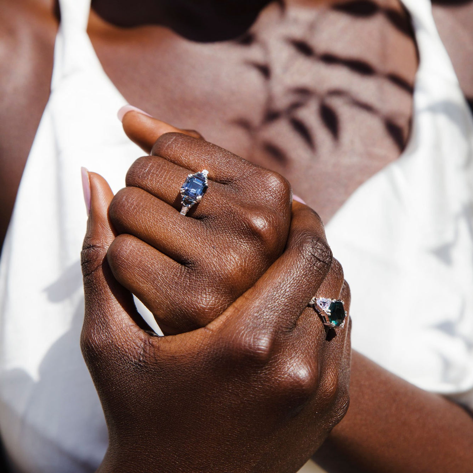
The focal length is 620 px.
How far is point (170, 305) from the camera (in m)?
0.202
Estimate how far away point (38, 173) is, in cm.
28.7
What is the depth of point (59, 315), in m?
0.275
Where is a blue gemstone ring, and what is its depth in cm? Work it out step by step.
Position in the image: (193, 190)
Opposite edges: (181, 214), (204, 169)
Apparent size = √((204 − 181)² + (214 − 169)²) = 51 px
Real size ≈ 1.7 cm
Depth = focal length × real size / apparent size = 620 × 1.7 / 51 = 20.7 cm
